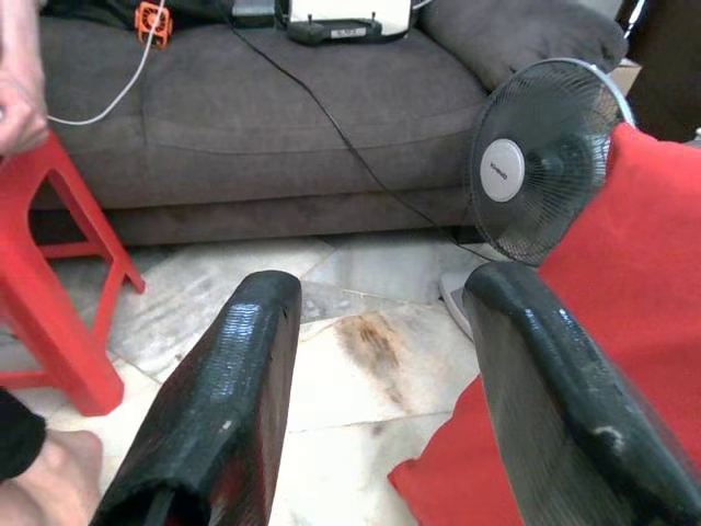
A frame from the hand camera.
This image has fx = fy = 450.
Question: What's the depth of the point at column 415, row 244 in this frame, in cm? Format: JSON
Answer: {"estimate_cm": 112.6}

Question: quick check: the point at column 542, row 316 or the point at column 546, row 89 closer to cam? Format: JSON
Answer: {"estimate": "point at column 542, row 316"}

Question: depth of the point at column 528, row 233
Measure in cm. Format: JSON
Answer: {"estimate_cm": 74.7}

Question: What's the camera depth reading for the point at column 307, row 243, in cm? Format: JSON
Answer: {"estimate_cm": 109.5}

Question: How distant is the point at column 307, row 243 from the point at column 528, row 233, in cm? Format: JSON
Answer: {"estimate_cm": 53.9}

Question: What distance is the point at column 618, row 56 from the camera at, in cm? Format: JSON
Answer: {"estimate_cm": 81.9}

